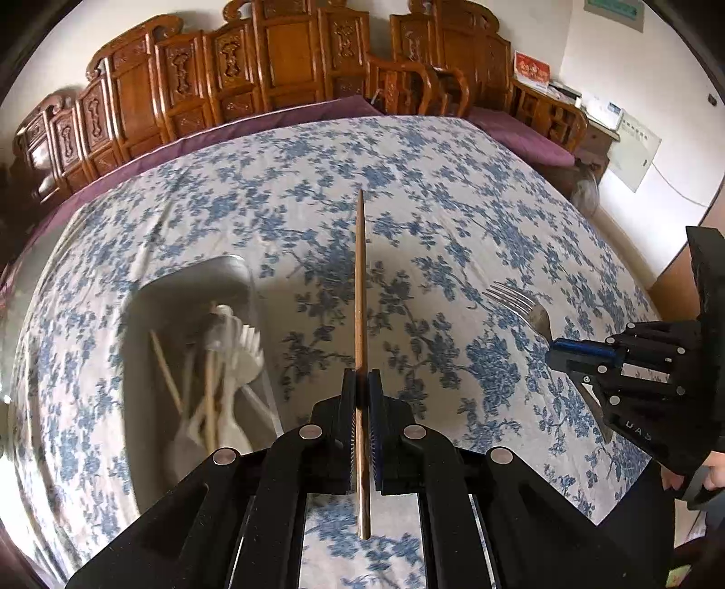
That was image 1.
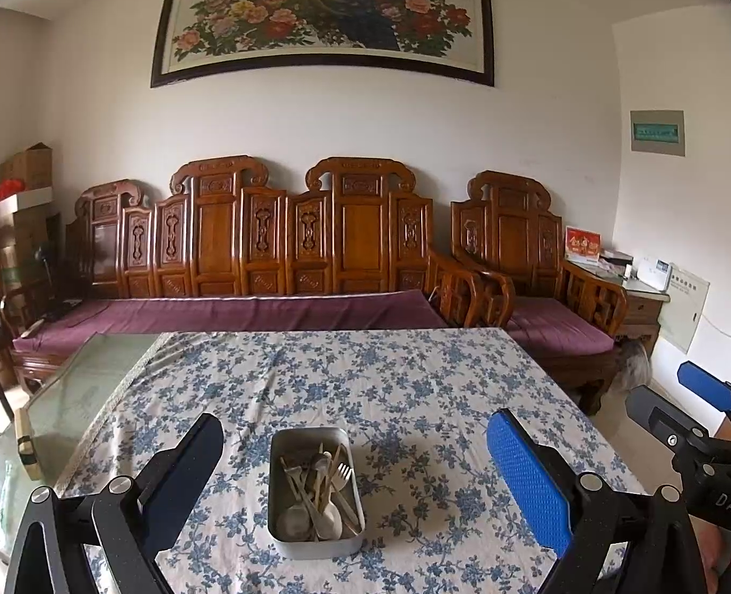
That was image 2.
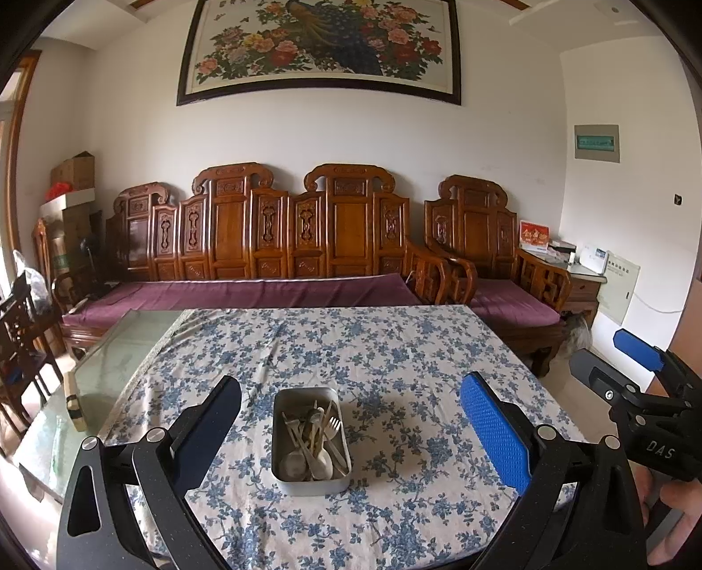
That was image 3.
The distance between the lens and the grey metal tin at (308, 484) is 31.1 centimeters.
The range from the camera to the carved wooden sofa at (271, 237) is 149.8 centimeters.
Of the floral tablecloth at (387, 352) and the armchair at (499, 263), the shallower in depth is the floral tablecloth.
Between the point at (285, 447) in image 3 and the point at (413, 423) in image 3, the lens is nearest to the point at (285, 447) in image 3.
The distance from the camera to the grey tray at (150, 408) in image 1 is 16.6 centimeters.
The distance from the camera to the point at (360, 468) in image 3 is 38.4 centimeters.
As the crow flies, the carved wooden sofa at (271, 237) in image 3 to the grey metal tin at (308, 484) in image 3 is 136.7 centimeters.
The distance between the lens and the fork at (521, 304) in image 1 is 18.1 centimeters.
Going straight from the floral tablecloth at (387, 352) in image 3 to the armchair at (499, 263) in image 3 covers 132.5 centimeters.
